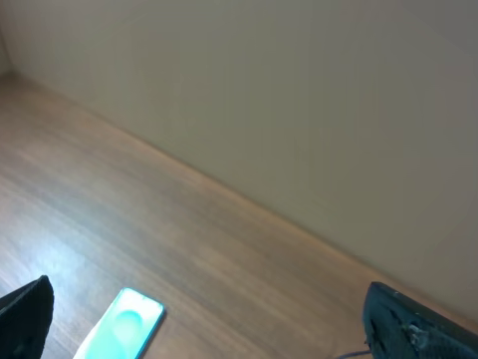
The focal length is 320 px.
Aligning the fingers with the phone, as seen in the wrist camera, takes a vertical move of 29.5 centimetres down.
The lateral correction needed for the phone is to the left.
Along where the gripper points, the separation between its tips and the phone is 22.3 centimetres.
